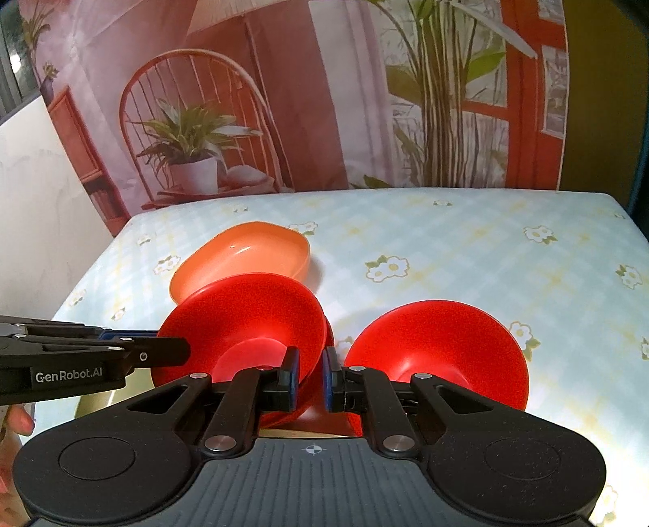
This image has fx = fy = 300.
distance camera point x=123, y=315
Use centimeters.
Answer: Roughly 36.3 centimeters
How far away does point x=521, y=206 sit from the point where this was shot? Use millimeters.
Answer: Roughly 345 millimeters
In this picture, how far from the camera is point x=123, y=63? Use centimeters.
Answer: Roughly 43.3 centimeters
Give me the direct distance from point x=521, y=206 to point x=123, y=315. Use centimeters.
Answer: Roughly 57.8 centimeters
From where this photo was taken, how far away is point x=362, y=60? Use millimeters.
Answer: Roughly 369 millimeters
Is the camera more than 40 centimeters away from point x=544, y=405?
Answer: No
